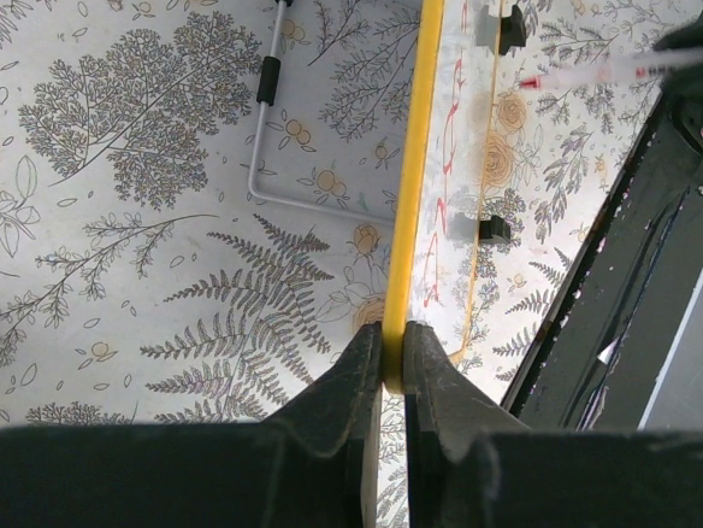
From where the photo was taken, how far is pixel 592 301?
1.325ft

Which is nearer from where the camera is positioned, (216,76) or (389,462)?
(216,76)

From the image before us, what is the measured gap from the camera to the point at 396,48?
34.6cm

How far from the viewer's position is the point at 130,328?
0.287 metres

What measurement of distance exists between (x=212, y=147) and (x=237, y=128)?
0.019m

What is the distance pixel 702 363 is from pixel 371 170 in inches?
14.49

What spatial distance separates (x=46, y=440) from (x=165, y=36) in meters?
0.304

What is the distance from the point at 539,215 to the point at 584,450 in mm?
382

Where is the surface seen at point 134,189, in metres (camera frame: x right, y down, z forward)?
(-0.115, -0.039, 0.289)

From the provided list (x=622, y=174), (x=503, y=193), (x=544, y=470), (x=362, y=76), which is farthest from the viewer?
(x=622, y=174)

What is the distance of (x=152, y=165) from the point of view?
0.960ft

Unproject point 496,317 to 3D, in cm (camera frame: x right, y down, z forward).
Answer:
(10.7, 3.9, 37.1)

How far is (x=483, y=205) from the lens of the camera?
1.210 ft

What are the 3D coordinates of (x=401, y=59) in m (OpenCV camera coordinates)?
(0.034, -0.137, 0.347)

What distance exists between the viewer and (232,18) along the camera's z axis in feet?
1.015

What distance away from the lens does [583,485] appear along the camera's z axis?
0.031 meters

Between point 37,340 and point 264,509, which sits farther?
point 37,340

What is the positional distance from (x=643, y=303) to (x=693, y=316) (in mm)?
71

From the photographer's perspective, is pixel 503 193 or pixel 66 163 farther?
pixel 503 193

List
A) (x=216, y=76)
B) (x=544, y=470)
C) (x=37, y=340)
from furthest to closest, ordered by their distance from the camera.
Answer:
(x=216, y=76), (x=37, y=340), (x=544, y=470)

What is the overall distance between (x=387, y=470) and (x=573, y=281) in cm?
20.6

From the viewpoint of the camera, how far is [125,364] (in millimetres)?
285

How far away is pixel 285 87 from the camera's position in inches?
12.57
